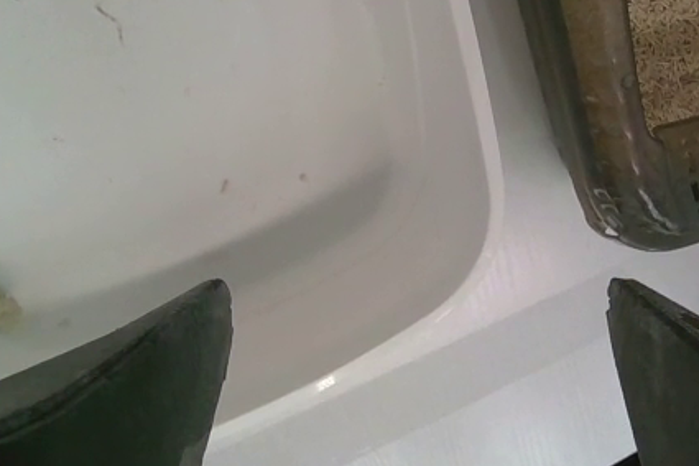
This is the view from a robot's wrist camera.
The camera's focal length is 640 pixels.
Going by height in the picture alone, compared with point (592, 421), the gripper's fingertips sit higher.
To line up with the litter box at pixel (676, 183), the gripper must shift right.
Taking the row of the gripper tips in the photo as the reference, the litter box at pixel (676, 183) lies above it.
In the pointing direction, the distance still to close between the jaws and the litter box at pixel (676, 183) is 0.142 metres.
